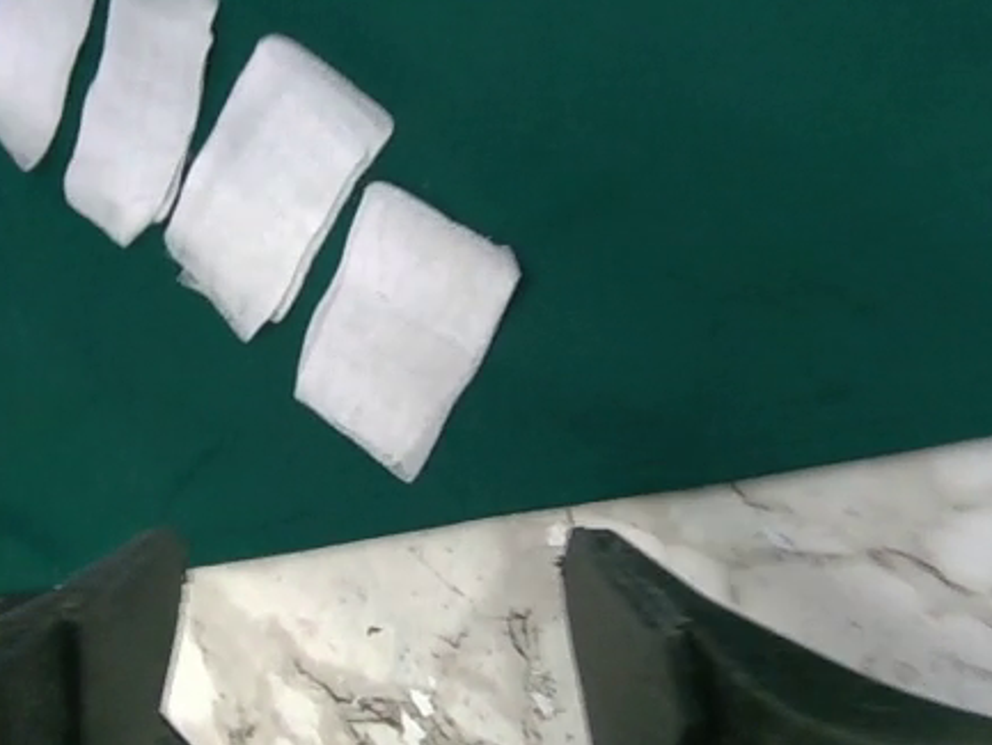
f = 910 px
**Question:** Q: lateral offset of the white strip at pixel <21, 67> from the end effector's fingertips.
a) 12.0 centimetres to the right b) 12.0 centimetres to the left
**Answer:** b

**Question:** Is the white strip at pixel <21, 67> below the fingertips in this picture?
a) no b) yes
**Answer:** a

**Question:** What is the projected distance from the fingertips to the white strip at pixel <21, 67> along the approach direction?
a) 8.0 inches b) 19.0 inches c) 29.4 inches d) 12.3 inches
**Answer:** a

